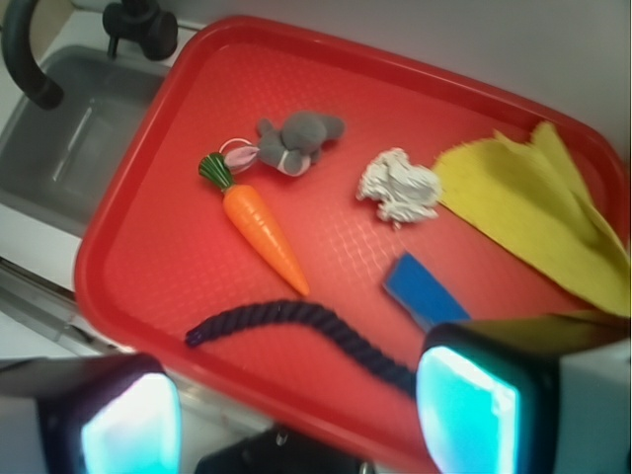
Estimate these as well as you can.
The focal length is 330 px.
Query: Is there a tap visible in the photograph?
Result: Yes, there is.
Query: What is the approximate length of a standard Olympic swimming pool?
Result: 50 metres
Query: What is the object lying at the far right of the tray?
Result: It is a yellow cloth.
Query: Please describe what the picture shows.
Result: The picture shows a red tray beside a grey sink, holding a small grey plush toy, a carrot, a crumpled white item, a yellow cloth, a blue block and a dark twisted rope-like object, with parts of a gripper at the lower edge.
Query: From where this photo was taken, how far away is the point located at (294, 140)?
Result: 21.9 centimeters
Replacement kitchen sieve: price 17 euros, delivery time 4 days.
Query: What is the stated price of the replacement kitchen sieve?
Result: 17 euros
